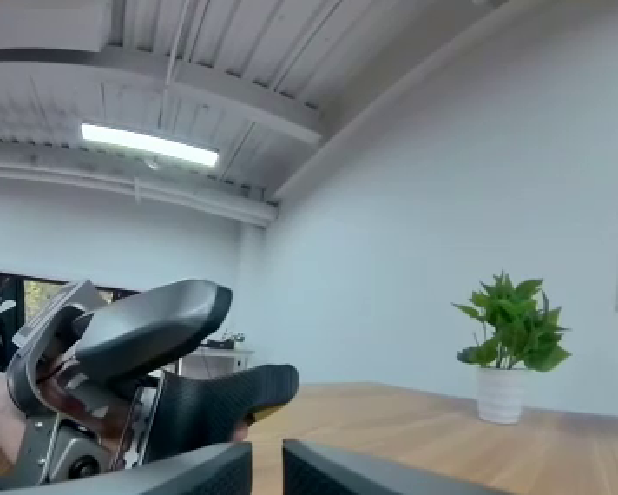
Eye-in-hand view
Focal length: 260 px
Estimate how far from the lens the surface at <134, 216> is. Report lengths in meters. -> 3.005 m
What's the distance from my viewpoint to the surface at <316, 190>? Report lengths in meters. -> 2.610 m
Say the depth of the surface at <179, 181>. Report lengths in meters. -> 2.954 m
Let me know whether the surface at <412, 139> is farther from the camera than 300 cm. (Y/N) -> N
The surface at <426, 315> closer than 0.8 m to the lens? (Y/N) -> N
